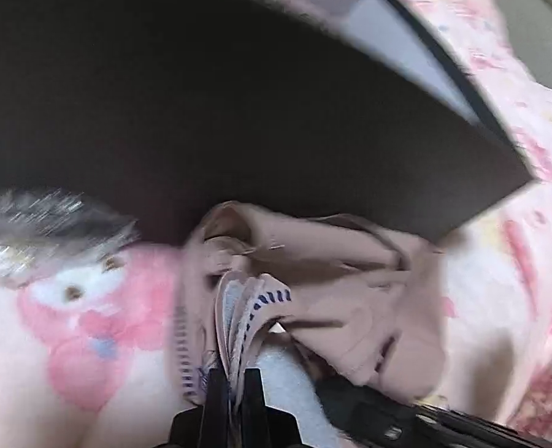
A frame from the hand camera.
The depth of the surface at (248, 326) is 0.119 meters.
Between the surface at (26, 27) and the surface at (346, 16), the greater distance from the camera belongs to the surface at (346, 16).
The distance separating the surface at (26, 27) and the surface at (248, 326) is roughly 0.109 meters.
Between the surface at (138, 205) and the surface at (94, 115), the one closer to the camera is the surface at (94, 115).
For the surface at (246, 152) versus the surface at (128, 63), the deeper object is the surface at (246, 152).
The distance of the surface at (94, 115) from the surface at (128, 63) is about 0.021 meters.
